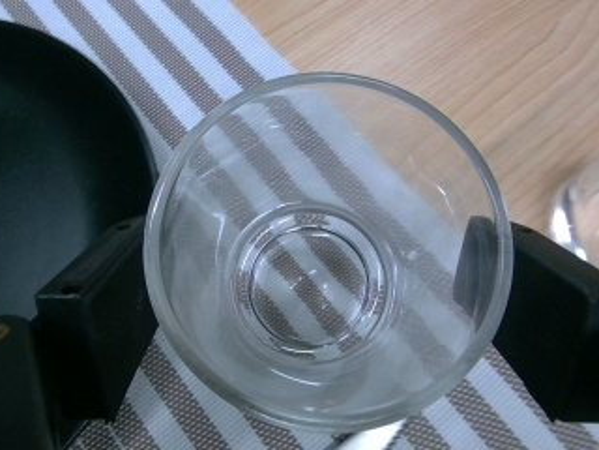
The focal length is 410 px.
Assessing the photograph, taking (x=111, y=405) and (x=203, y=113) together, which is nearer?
(x=111, y=405)

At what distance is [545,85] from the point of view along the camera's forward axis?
19.9cm

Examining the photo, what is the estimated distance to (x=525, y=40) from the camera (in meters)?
0.205

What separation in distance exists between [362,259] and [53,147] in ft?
0.486

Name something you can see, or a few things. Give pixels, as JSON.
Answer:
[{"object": "clear glass", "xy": [322, 248]}]

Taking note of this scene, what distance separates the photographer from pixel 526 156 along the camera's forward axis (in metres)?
0.191

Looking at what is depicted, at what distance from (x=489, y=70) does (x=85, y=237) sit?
0.205 meters

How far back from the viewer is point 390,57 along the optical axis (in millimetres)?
204

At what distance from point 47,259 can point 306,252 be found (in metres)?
0.114

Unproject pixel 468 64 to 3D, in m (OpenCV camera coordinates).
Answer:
(0.083, -0.078, 0.202)

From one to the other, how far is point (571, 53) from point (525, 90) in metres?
0.032

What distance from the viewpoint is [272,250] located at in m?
0.163

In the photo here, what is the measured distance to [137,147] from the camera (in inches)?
6.42

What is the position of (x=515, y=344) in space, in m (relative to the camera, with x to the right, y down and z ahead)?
(0.045, 0.025, 0.087)

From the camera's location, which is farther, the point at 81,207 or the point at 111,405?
the point at 81,207

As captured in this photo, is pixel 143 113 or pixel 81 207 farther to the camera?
pixel 143 113

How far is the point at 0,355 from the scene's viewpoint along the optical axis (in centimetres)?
5.8

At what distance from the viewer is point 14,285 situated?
0.170 meters
